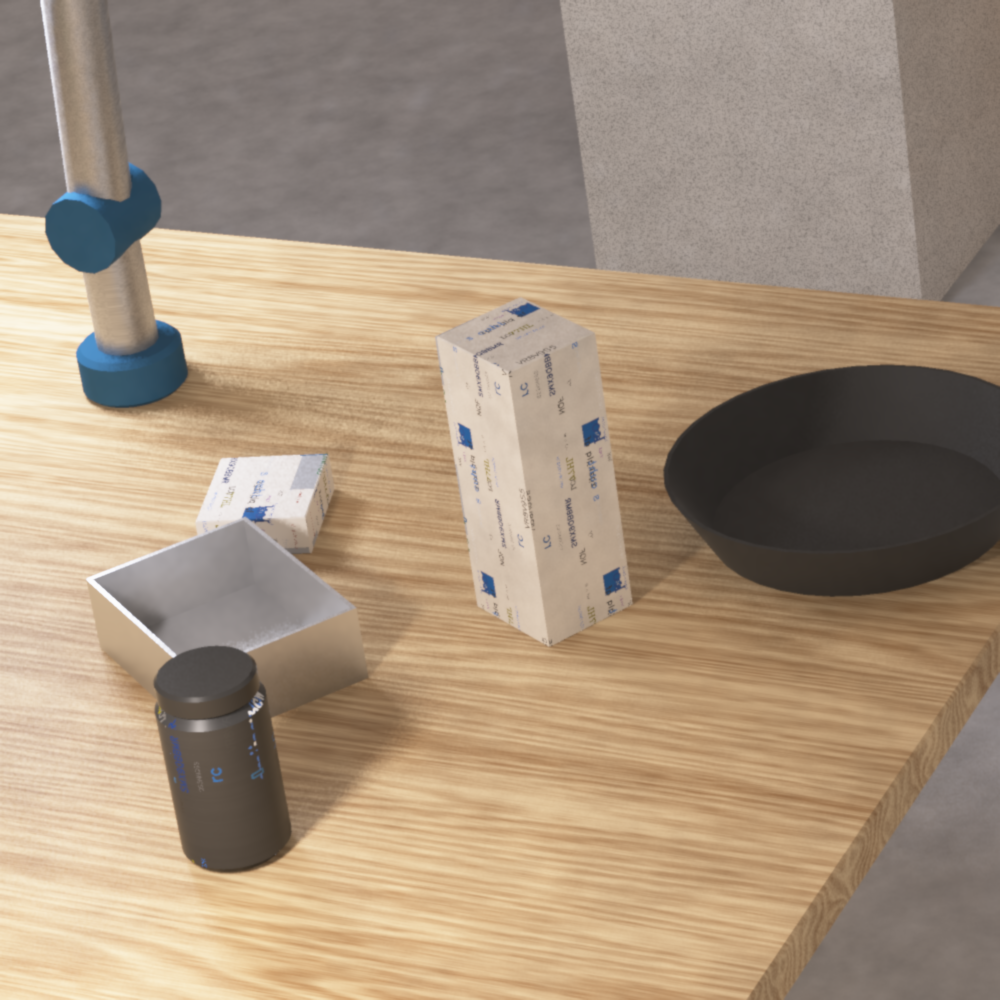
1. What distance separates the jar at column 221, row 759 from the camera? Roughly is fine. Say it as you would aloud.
Two hundred fifty-one centimetres.
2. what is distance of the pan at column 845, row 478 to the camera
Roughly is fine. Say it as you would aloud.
Two hundred eighty-five centimetres.
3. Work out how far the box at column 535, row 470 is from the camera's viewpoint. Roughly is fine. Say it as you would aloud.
Two hundred sixty-seven centimetres.
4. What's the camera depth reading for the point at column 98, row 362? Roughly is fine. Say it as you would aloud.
Three hundred six centimetres.
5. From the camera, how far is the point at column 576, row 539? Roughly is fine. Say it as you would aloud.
Two hundred seventy centimetres.
